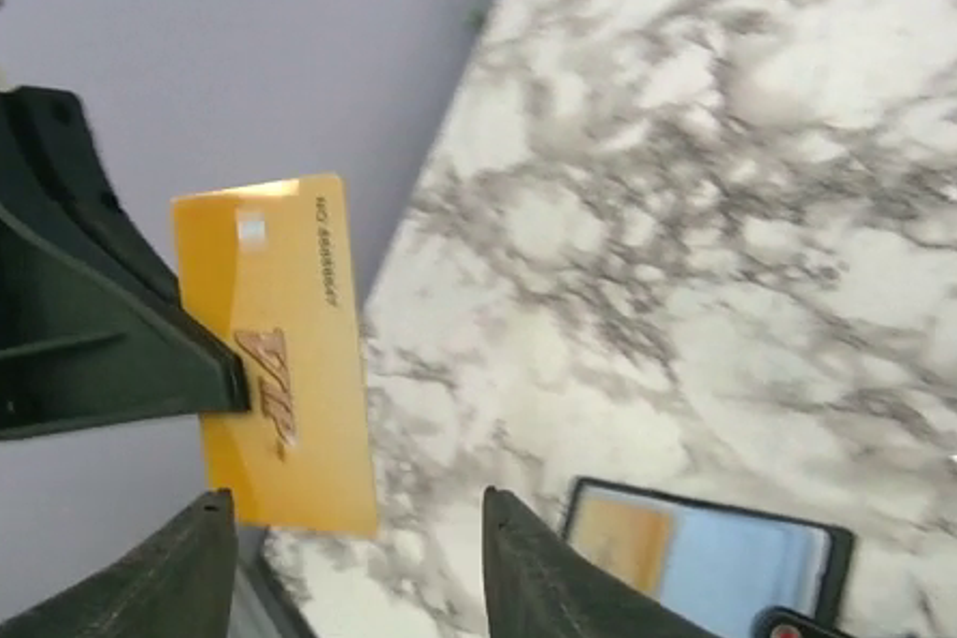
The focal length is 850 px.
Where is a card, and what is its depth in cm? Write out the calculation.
Pixel: (263, 252)
Edge pixels: (256, 186), (294, 528)
Span in pixels = √((294 − 256)² + (528 − 186)²) = 344 px
True span ≈ 8.4 cm
Depth = focal length × true span ÷ span in pixels = 850 × 8.4 ÷ 344 = 20.8 cm
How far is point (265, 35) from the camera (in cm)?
71.2
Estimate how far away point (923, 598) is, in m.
0.306
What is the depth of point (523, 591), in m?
0.097
